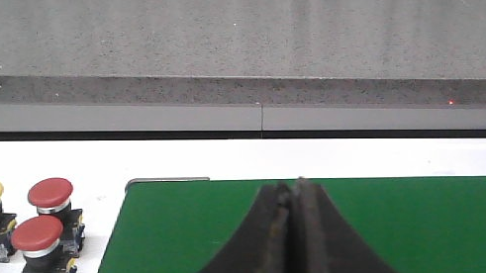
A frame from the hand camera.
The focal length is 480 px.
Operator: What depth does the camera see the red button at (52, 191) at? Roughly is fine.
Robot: Close to 0.45 m.
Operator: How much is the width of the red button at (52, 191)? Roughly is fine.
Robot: Roughly 0.04 m.
